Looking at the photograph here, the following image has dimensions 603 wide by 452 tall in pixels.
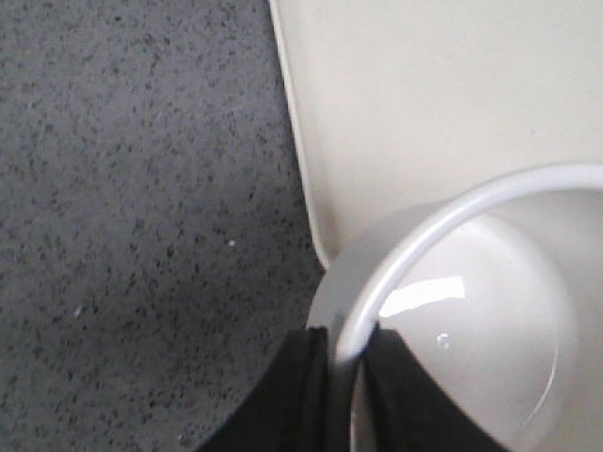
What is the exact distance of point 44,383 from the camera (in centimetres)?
26.2

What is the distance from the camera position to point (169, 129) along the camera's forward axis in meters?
0.296

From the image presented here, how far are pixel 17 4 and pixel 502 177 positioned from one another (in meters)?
0.264

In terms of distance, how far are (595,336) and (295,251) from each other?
0.495ft

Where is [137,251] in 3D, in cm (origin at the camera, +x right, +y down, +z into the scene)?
(-7.1, 1.1, 28.1)

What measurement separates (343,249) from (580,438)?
14.6 centimetres

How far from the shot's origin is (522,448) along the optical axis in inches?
7.06

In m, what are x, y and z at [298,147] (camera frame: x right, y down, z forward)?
(-0.001, -0.036, 0.292)

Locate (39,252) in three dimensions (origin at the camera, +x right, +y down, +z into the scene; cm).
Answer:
(-11.0, 1.1, 27.3)

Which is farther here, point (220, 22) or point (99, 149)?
point (220, 22)

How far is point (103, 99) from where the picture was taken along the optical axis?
0.963 ft

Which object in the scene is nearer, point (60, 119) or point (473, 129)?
point (60, 119)

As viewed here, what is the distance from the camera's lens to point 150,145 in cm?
29.3

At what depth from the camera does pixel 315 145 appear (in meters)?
0.307

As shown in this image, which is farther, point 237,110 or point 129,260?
point 237,110

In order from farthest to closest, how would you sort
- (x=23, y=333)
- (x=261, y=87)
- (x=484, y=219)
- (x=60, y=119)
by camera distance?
(x=261, y=87), (x=60, y=119), (x=23, y=333), (x=484, y=219)

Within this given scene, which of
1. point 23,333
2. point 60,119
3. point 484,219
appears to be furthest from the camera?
point 60,119

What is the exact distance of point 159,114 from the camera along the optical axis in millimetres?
297

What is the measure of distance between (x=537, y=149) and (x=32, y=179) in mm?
247

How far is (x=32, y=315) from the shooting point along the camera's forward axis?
267 millimetres

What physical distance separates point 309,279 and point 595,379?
0.480 feet

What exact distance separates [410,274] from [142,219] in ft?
0.467

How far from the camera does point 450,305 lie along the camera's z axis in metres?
0.188
